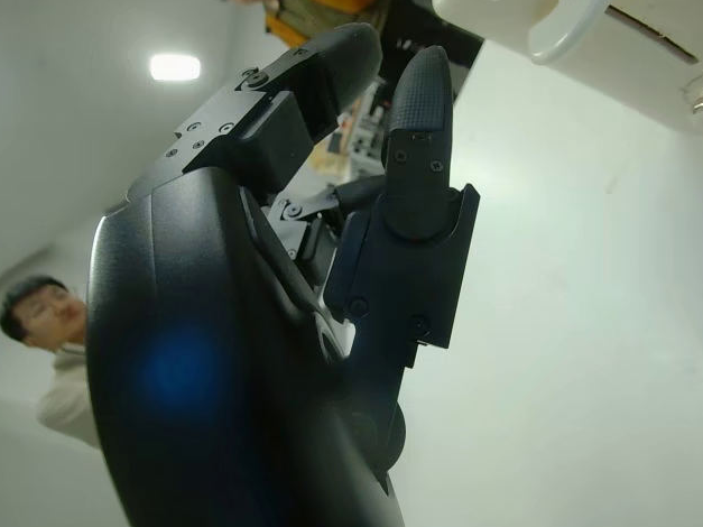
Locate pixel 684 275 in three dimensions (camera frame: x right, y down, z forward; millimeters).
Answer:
(183, 6, 183)

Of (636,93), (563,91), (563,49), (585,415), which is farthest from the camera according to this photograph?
(563,91)

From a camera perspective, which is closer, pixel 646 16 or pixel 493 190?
pixel 646 16

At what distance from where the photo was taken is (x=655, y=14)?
0.371ft

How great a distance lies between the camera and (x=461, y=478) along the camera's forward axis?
31.1 centimetres

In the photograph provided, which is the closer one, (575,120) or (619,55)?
(619,55)

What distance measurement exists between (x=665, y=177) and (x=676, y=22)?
0.124m

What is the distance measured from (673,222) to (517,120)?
0.724 feet

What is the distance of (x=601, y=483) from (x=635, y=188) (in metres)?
0.184

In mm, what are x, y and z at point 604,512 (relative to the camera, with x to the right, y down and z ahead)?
(142, 140, 187)

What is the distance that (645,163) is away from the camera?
0.717 ft

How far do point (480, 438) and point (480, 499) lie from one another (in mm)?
46

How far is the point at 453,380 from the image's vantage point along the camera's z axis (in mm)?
364

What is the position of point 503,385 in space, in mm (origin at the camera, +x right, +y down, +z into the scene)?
(131, 104, 291)

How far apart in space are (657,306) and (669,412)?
0.057 metres

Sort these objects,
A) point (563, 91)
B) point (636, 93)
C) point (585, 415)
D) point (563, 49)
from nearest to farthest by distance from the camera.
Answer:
point (563, 49) < point (636, 93) < point (585, 415) < point (563, 91)

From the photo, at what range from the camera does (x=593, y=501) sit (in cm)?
19.5

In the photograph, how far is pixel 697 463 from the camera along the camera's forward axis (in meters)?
0.153

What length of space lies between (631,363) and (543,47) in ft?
0.601

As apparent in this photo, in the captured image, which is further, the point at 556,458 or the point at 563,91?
the point at 563,91

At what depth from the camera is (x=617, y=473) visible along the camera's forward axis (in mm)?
188

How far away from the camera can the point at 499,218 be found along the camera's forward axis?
0.356 metres

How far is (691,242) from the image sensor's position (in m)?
0.184
